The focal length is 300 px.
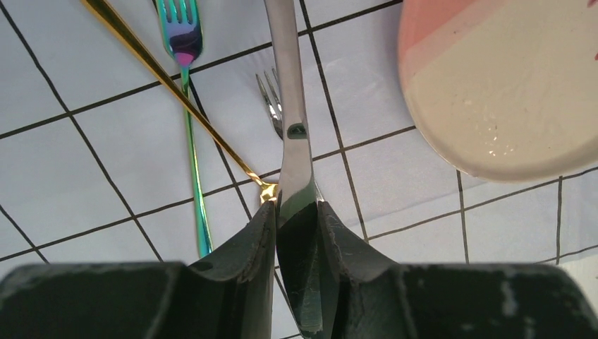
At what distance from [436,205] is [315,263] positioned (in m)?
0.15

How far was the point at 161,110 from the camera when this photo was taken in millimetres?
198

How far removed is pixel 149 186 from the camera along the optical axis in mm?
218

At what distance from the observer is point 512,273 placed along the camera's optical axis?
32mm

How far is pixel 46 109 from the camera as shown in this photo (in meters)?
0.19

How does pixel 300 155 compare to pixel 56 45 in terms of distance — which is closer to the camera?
pixel 300 155

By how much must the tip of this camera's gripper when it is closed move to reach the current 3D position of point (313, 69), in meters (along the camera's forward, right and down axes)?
(0.046, 0.010, -0.083)

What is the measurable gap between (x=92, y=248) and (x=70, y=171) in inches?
2.59

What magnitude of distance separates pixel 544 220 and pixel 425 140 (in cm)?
15.2

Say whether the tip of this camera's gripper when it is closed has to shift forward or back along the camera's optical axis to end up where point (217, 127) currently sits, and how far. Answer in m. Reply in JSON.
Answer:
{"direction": "forward", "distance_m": 0.056}

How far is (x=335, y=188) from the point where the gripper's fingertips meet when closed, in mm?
86

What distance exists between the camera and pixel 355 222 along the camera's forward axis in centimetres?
24.4

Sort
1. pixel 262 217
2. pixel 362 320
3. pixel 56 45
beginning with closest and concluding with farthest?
pixel 362 320
pixel 262 217
pixel 56 45

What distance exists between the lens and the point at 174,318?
3.8 centimetres

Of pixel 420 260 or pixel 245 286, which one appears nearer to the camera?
pixel 245 286

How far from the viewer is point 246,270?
2.73 inches

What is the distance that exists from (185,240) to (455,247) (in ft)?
0.75

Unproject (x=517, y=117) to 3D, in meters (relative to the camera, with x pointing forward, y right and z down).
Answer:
(0.212, 0.153, -0.038)

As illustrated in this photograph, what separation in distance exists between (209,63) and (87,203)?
0.14 meters

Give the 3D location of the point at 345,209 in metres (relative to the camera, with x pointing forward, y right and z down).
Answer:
(0.239, 0.035, 0.030)

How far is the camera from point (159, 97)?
0.20 m

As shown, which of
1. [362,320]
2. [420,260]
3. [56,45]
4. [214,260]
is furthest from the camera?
[420,260]

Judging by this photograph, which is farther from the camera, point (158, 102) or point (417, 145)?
point (417, 145)

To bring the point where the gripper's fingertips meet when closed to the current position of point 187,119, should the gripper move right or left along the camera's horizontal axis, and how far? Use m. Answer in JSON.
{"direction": "left", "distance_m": 0.073}

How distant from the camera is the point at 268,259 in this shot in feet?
0.35

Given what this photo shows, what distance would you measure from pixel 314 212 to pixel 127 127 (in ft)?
0.47

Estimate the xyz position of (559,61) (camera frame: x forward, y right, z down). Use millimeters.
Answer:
(200, 172, -72)
